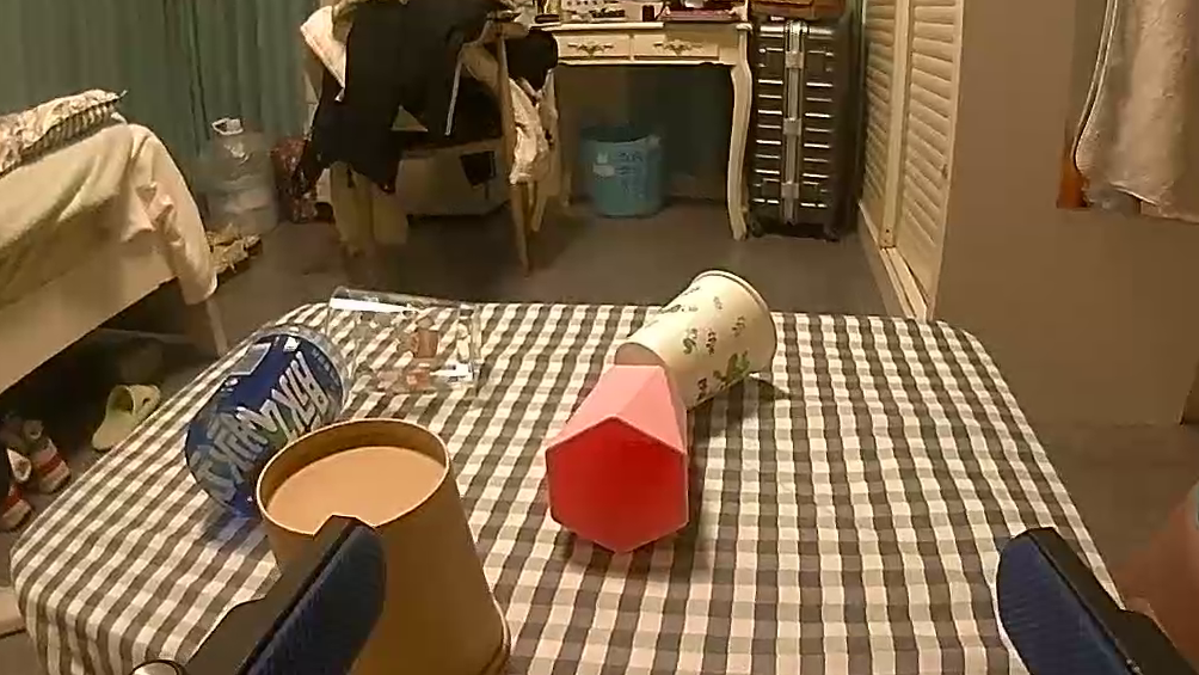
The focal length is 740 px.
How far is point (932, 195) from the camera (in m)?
1.549
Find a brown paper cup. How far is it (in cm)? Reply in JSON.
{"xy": [440, 646], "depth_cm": 23.0}
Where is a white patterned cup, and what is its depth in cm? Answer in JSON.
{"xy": [711, 333], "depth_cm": 42.3}
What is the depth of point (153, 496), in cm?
33.2
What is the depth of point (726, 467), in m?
0.388
